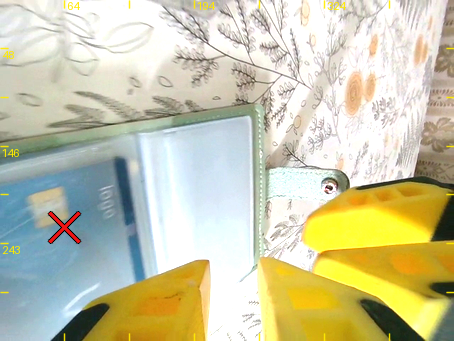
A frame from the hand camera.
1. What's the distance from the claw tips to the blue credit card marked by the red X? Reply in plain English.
Approximately 0.057 m.
